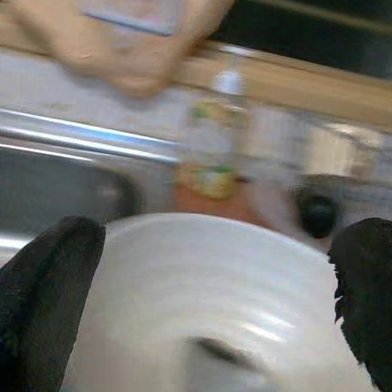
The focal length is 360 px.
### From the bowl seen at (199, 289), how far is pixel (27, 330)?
155 mm

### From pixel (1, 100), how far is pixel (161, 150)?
245 mm

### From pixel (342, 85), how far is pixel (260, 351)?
503 mm

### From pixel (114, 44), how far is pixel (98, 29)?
28 mm

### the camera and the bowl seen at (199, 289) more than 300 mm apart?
no

